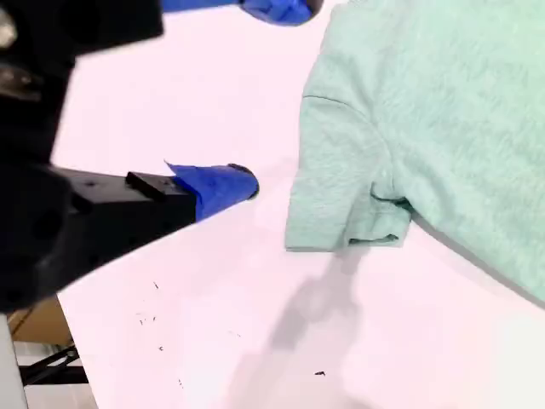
Q1. camera to the spot at pixel 444,388 distance pls
Reply in plain English.
A1. Judging by eye, the spot at pixel 444,388 is 128 mm from the camera.

Q2. How far does the spot at pixel 444,388 sit from the spot at pixel 514,358? Reply in plain English.
A2. The real-world distance between the spot at pixel 514,358 and the spot at pixel 444,388 is approximately 26 mm.

Q3. Can you tell how far the spot at pixel 514,358 is from the camera? Reply in plain English.
A3. The depth of the spot at pixel 514,358 is 118 mm.

